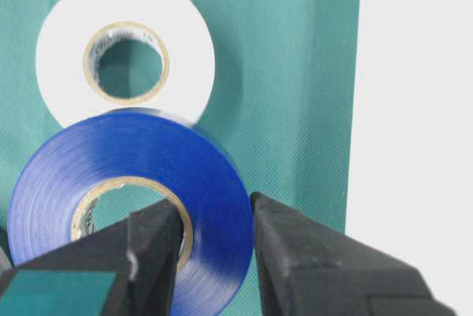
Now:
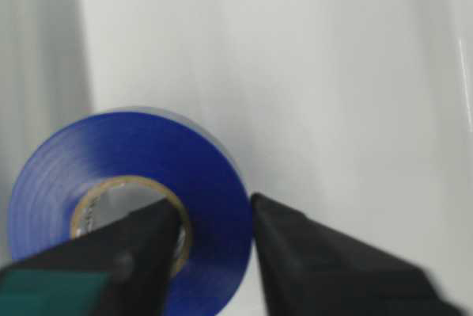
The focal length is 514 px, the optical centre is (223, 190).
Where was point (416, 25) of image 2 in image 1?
out of view
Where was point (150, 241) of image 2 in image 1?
on the gripper
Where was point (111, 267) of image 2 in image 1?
on the gripper
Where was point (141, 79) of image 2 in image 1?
out of view
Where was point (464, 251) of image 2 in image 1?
out of view
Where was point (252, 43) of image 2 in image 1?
out of view
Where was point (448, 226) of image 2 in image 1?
out of view
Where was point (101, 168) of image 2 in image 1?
moved
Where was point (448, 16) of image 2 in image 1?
out of view
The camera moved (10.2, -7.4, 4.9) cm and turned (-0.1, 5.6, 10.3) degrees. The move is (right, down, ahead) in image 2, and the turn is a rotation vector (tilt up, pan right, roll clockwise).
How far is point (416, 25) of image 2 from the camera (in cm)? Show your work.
Match in image 1: out of view, so can't triangulate
Depth ≈ 22.2 cm
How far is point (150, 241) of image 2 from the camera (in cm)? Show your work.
Match in image 1: it moves with the camera, so can't triangulate
Depth ≈ 11.5 cm
